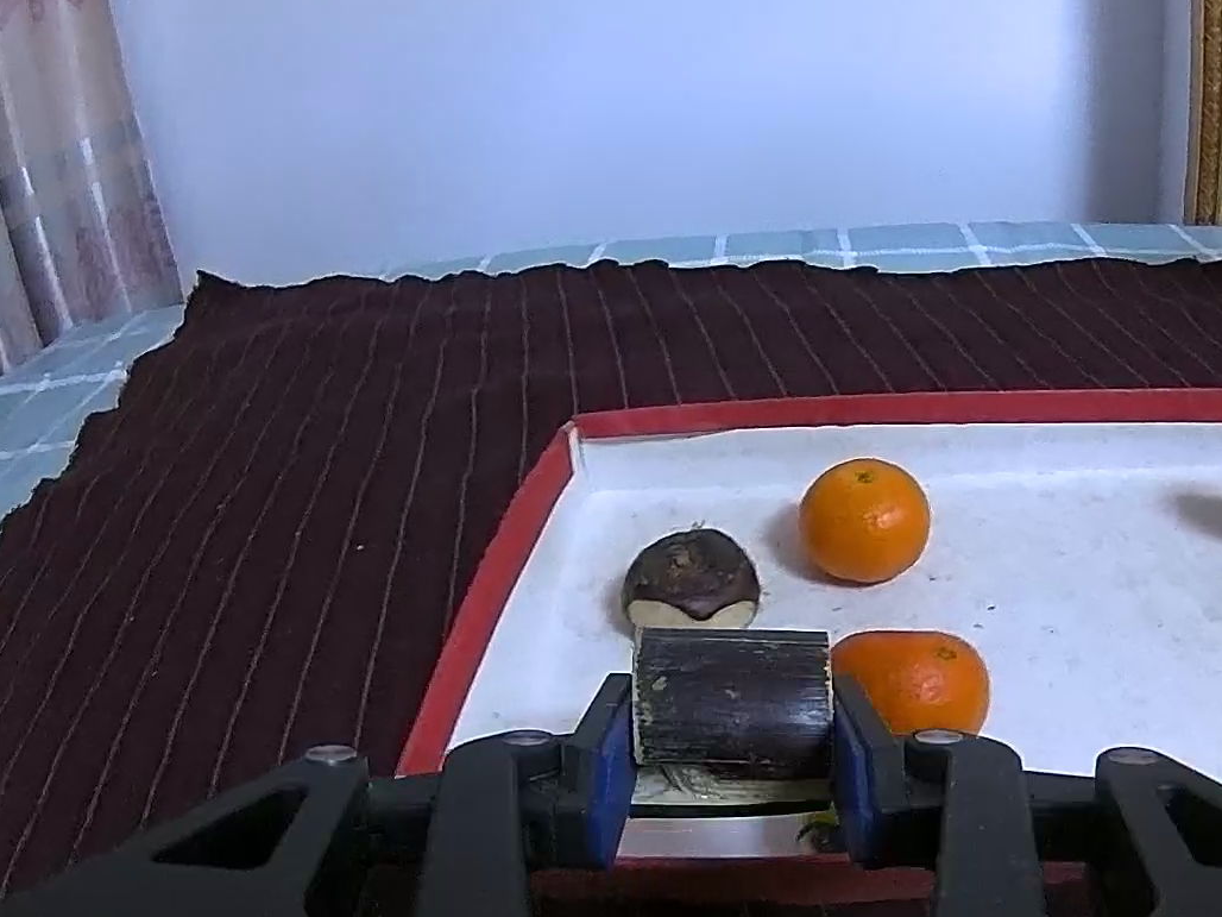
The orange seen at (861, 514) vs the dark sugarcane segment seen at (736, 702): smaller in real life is the dark sugarcane segment.
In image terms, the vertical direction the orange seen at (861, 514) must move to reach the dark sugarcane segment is down.
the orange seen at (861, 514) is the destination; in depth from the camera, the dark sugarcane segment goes farther
